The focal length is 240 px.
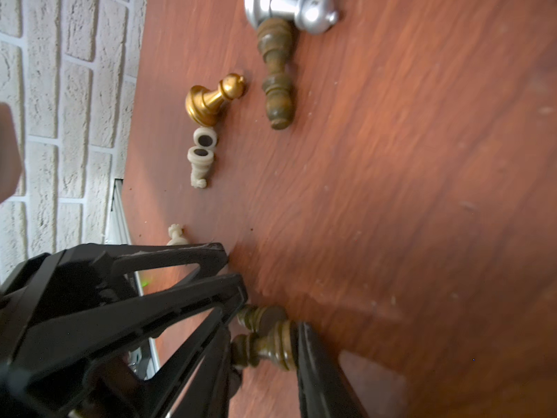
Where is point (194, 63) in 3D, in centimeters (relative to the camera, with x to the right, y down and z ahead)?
(-7.3, -11.7, 20.1)

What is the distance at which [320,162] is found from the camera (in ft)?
0.298

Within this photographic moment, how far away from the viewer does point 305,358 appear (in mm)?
81

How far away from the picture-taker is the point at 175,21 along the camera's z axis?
0.831ft

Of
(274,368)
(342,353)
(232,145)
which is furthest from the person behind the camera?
(232,145)

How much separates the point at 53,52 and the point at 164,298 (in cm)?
52.6

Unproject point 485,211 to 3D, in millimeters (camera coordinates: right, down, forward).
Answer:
(48, 0, 56)

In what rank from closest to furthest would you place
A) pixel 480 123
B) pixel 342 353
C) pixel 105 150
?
pixel 480 123 < pixel 342 353 < pixel 105 150

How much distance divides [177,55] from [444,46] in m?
0.255

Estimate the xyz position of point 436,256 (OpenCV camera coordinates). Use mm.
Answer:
(41, 11, 63)

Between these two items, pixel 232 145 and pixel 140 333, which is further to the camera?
pixel 232 145

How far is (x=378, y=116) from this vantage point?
0.075 m

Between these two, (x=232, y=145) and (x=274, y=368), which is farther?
(x=232, y=145)

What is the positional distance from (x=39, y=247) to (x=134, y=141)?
0.370 meters

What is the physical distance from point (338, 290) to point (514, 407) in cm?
4.5

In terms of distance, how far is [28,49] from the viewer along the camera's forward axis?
372 mm

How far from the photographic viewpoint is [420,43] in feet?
0.220

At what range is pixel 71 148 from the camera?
0.465 meters

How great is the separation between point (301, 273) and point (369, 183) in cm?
4.2

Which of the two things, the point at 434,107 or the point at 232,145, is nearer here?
the point at 434,107

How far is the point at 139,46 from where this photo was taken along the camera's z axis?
17.40 inches

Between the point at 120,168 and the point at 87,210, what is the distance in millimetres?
122

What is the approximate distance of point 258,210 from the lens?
0.390 ft
